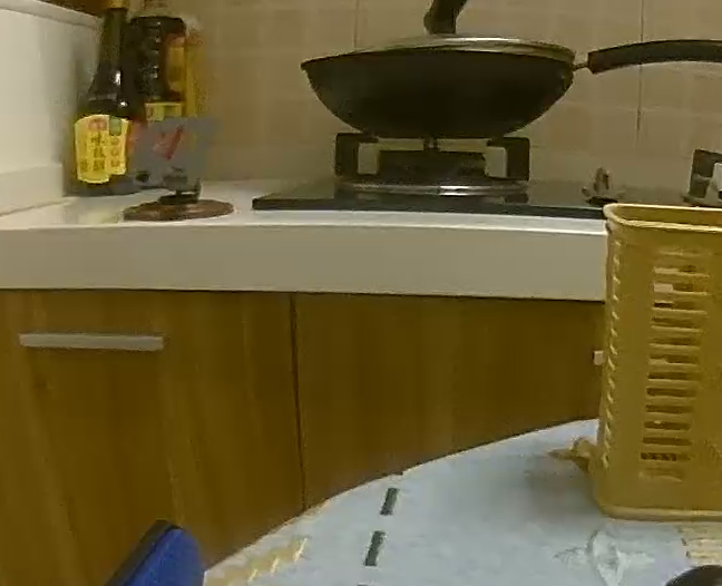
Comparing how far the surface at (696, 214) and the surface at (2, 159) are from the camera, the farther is the surface at (2, 159).
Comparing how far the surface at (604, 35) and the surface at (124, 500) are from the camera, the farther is the surface at (604, 35).
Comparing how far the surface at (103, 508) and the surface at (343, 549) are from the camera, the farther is the surface at (103, 508).
